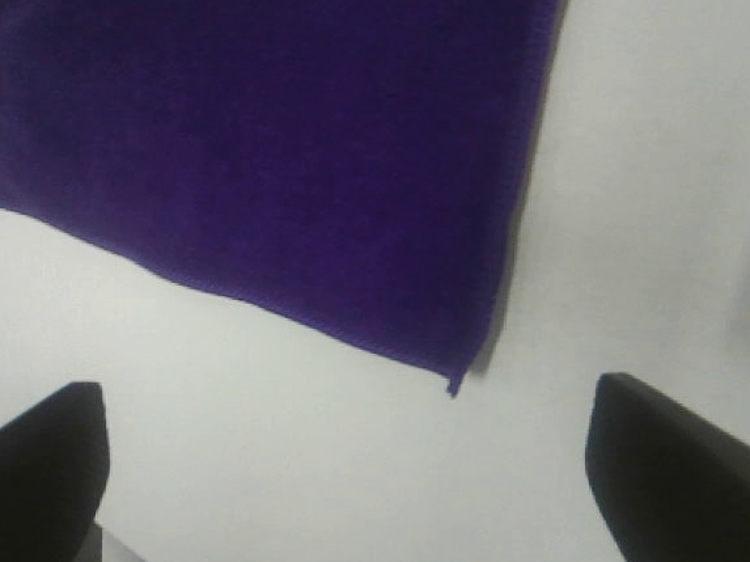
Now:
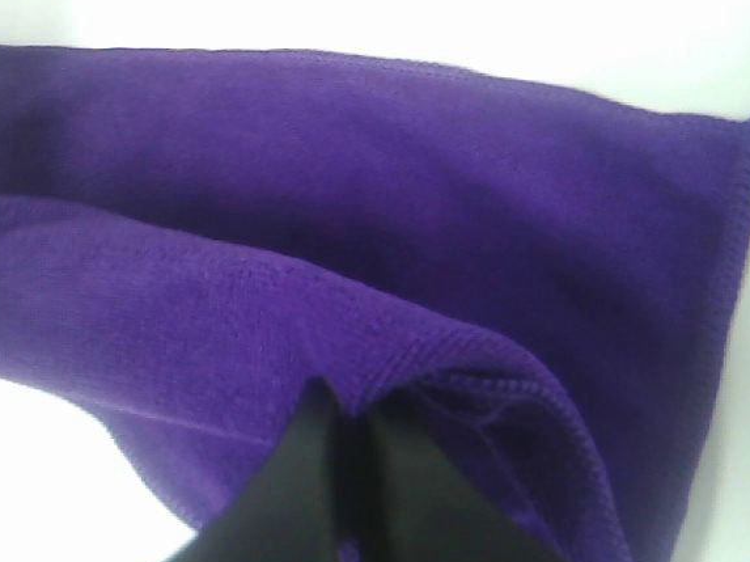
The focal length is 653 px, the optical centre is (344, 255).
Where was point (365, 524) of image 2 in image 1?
on the gripper
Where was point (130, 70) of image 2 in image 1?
out of view
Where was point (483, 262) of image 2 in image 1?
out of view
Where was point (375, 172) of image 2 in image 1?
out of view
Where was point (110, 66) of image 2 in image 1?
out of view
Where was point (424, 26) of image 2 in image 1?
out of view
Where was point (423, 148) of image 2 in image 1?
out of view
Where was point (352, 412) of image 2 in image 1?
on the gripper
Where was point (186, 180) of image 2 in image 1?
out of view
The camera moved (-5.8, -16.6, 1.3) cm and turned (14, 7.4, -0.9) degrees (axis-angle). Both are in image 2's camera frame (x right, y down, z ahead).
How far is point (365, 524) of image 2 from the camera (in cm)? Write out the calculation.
Match in image 1: it moves with the camera, so can't triangulate
Estimated depth ≈ 10.2 cm
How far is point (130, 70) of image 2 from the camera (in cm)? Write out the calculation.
Match in image 1: out of view, so can't triangulate
Estimated depth ≈ 23.2 cm
